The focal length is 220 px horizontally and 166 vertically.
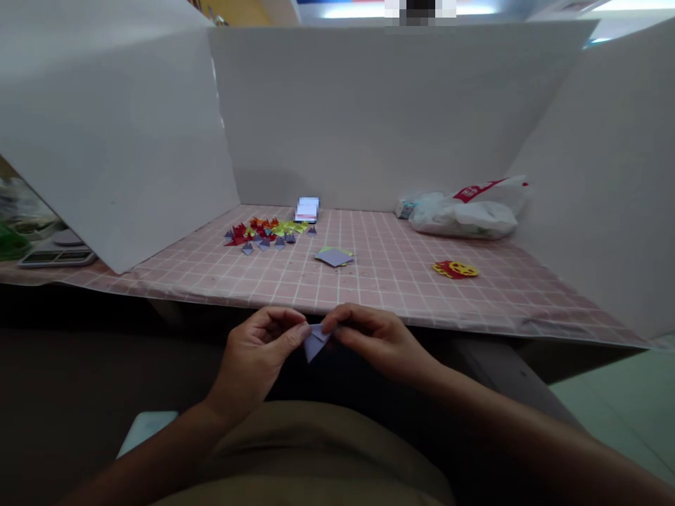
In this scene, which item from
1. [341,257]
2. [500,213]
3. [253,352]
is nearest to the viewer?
[253,352]

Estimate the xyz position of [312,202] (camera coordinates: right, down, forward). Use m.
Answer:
(-0.096, -0.242, 0.801)

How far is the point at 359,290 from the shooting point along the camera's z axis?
44.1 cm

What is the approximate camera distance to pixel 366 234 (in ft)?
2.294

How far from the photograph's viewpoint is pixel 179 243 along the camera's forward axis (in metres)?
0.541

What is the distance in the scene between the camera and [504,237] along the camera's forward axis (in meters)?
0.751

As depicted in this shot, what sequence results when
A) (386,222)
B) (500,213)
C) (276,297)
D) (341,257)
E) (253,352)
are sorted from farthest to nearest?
(386,222)
(500,213)
(341,257)
(276,297)
(253,352)

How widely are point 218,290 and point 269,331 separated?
8.65 inches

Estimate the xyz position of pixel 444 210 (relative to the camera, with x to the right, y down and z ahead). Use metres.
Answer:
(0.300, -0.159, 0.692)

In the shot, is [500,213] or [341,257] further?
[500,213]

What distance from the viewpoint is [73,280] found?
1.158ft

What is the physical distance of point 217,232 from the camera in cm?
60.9

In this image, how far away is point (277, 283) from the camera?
429mm

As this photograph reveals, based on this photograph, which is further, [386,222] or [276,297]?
[386,222]

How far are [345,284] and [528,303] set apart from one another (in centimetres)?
34.3

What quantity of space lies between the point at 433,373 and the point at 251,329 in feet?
0.584

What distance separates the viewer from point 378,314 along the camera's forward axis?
0.746 ft

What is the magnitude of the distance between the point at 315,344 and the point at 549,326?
0.415 m

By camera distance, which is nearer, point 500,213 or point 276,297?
point 276,297

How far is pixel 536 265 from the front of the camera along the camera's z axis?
619mm

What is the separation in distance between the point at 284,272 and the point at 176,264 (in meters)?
0.250

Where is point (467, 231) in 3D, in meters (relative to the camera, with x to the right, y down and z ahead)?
(0.367, -0.083, 0.706)

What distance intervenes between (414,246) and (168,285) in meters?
0.617
